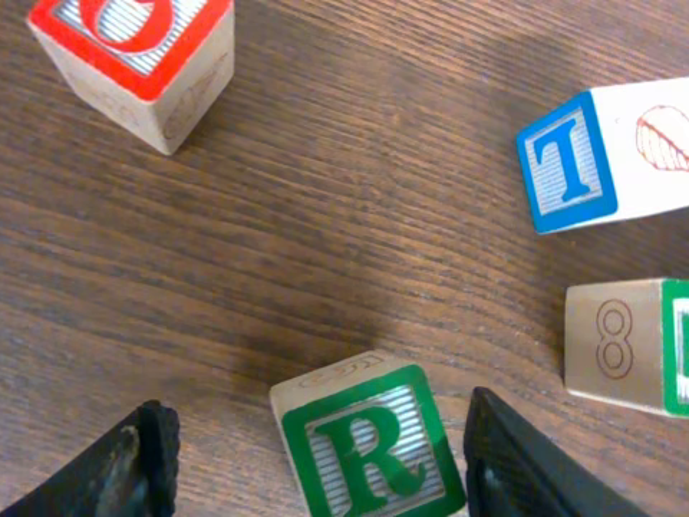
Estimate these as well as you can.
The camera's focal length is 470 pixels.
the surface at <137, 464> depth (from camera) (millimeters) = 77
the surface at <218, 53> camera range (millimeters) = 112
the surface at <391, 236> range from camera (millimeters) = 135
